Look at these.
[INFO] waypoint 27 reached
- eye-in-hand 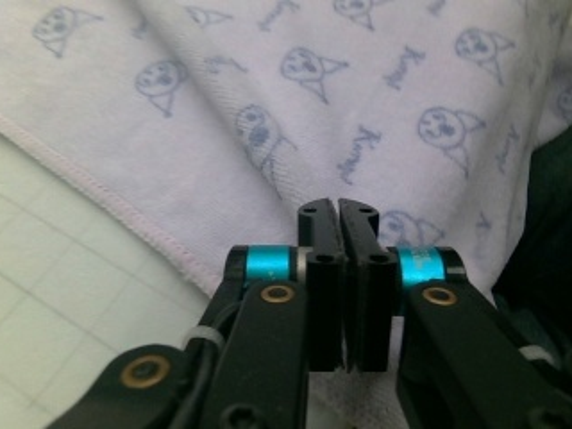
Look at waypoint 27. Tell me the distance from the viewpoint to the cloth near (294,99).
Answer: Approximately 14.3 cm.
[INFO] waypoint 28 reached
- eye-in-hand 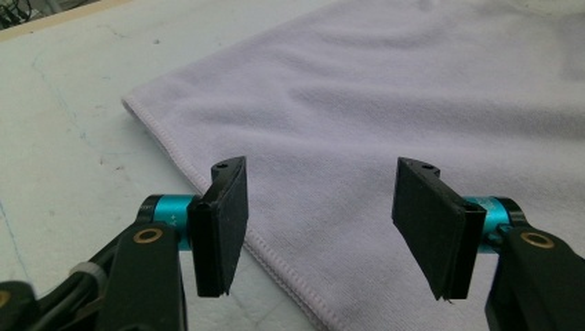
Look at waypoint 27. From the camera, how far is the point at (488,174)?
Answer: Depth: 15.0 cm.
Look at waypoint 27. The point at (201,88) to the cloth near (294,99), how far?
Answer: My estimate is 3.4 cm.
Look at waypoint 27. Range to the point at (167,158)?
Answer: 12.7 cm from the camera.
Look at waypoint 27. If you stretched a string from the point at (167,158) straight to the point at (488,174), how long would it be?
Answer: I get 12.1 cm.
